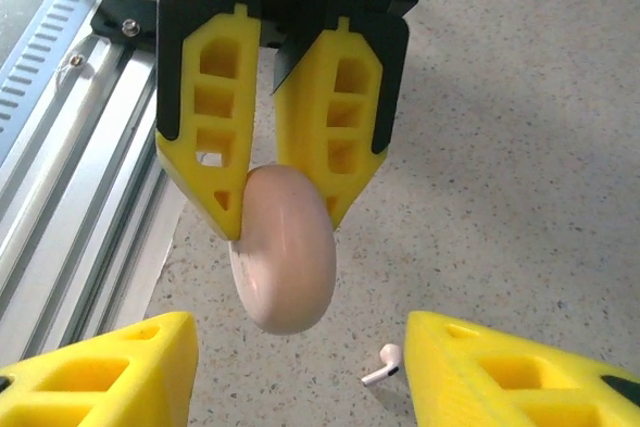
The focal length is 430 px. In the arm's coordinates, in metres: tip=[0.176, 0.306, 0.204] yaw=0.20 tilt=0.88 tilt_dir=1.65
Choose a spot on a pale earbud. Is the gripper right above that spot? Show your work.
Pale earbud: pixel (390, 354)
Going straight down, the gripper lands at: (290, 337)
Error right in the image ≈ 0.084 m
Error up in the image ≈ -0.002 m
Image right, in the arm's axes = (cos(yaw), sin(yaw)) = (cos(0.20), sin(0.20)) = (0.980, 0.199)
Image up, in the arm's axes = (-sin(yaw), cos(yaw)) = (-0.199, 0.980)
Move = error right × image right + error up × image up = 0.084 × (0.980, 0.199) + (-0.002) × (-0.199, 0.980) = (0.083, 0.015) m
Goal = tip + move = (0.176, 0.306) + (0.083, 0.015) = (0.259, 0.321) m
Distance to move = √(0.083² + 0.015²) = 0.084 m
Lined up (within 0.02 m)? 0.084 ≥ 0.02, so no
